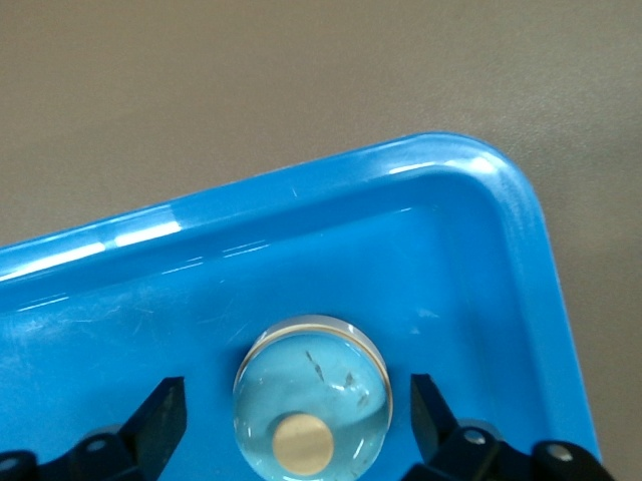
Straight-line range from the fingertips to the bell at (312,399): 35 millimetres.
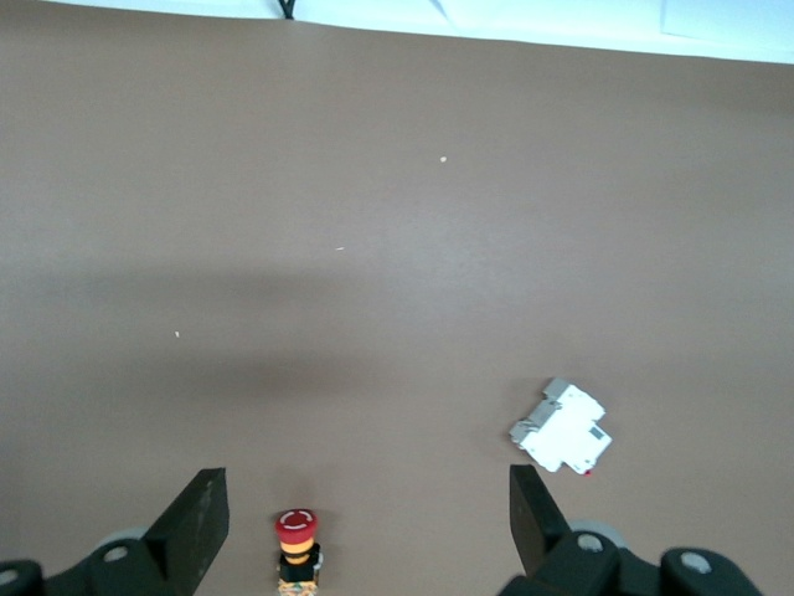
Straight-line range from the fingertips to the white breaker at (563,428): 326 millimetres.
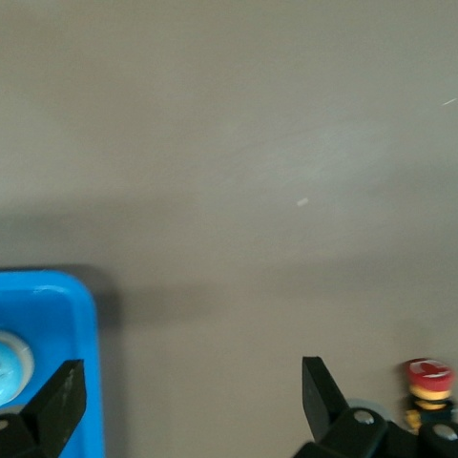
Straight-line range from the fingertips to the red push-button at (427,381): 283 millimetres.
